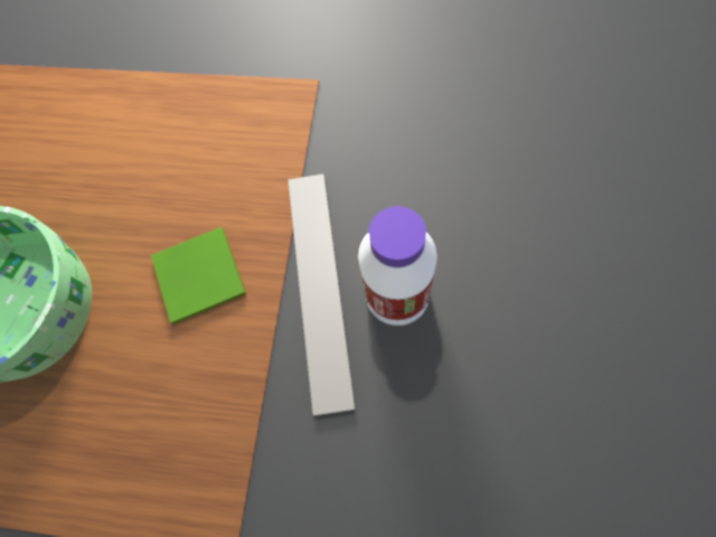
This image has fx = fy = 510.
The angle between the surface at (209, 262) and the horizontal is 0 deg.
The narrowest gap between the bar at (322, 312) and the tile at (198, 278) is 4 cm.
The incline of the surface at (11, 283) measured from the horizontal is 0 deg.
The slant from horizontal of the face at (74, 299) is 83 deg.
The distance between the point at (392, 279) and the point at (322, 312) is 10 cm.
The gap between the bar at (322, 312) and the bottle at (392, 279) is 2 cm.
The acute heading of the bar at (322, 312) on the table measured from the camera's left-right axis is 82 deg.
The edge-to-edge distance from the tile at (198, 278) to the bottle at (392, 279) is 9 cm.
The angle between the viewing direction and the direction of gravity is 20 deg.
